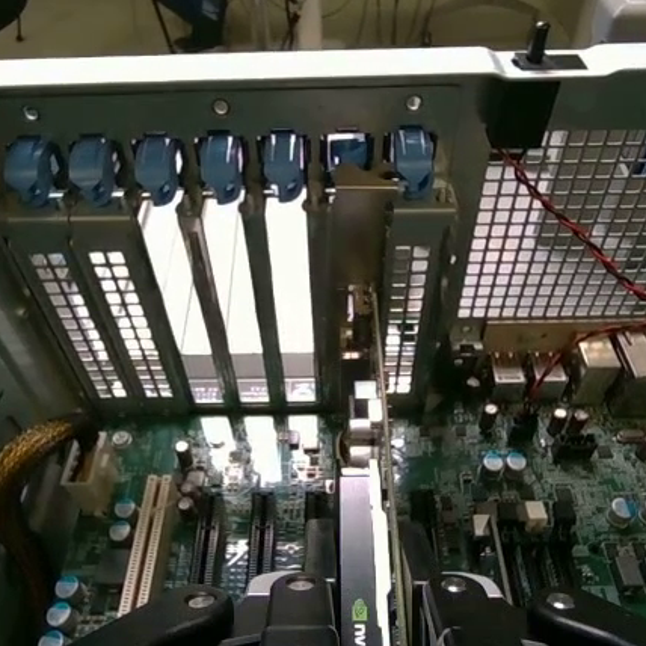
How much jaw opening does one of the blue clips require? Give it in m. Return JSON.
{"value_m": 0.013}
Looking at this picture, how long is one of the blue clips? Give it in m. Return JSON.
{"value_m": 0.022}
